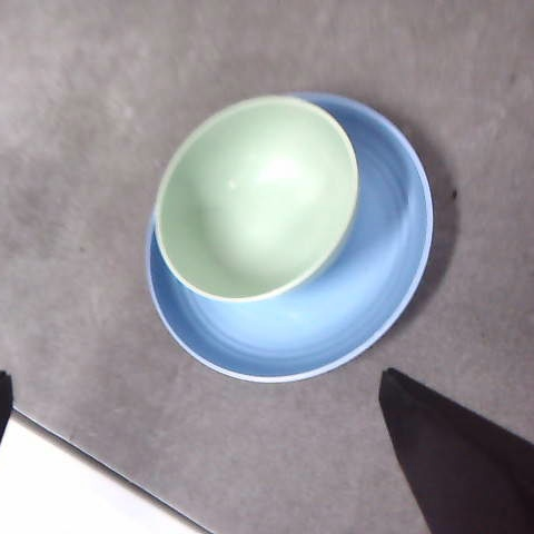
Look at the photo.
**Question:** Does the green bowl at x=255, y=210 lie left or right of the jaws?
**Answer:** right

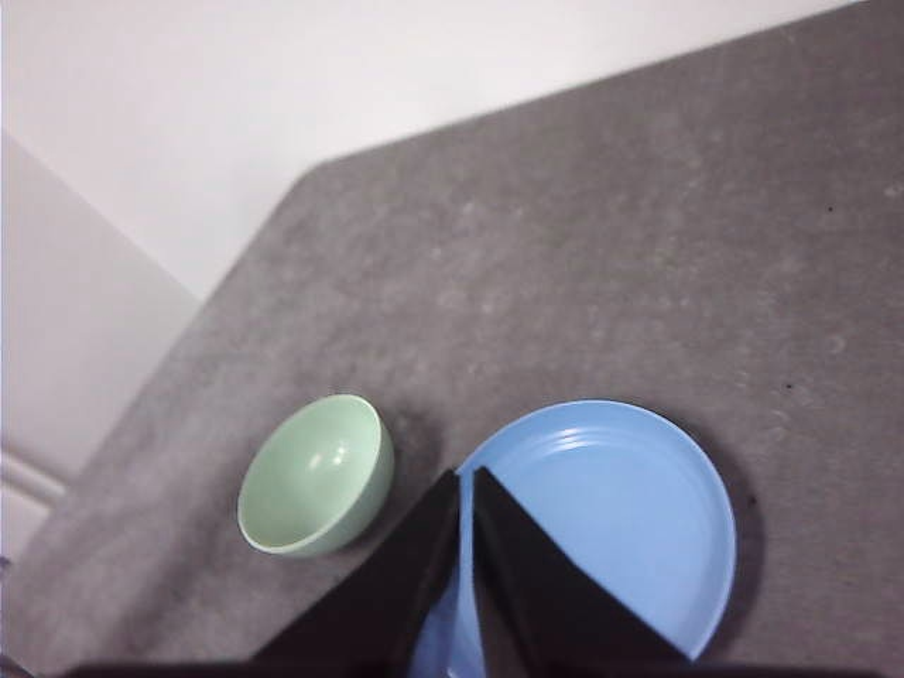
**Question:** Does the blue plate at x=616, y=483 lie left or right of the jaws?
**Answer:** right

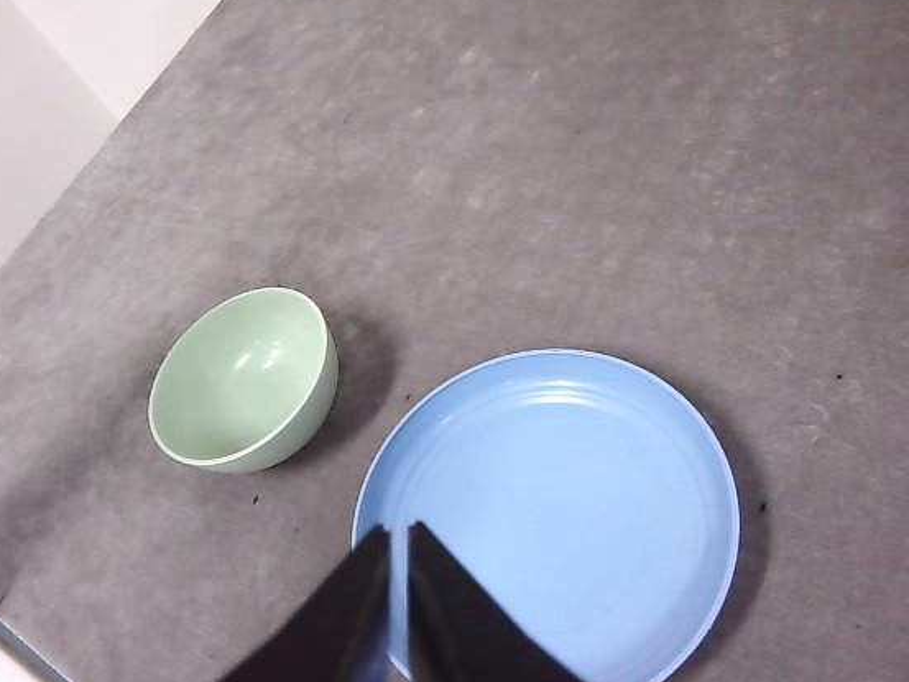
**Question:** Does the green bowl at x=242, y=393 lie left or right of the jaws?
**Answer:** left

